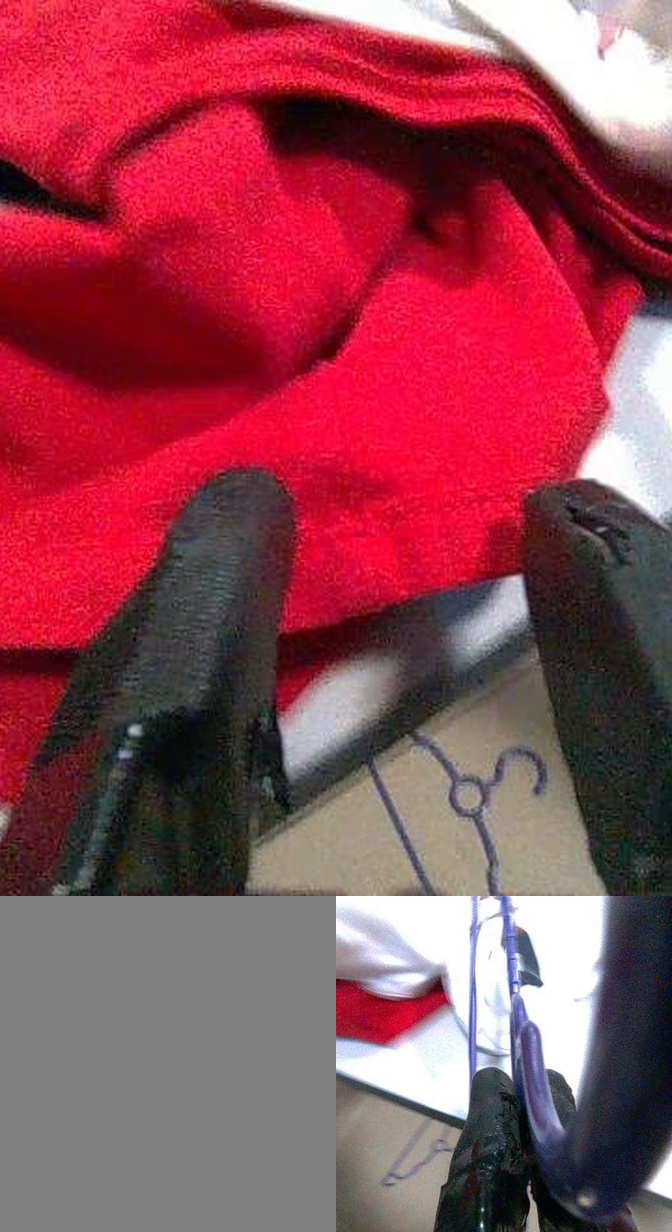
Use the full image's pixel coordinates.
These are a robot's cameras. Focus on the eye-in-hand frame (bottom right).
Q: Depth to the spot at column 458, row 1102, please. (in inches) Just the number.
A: 7.3
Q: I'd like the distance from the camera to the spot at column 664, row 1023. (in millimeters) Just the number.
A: 64
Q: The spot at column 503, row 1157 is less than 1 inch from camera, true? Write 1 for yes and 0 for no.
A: 0
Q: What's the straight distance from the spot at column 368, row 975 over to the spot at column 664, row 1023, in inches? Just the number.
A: 6.7
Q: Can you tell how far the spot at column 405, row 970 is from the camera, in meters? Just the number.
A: 0.180
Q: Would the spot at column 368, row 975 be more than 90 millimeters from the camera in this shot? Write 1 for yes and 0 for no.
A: 1
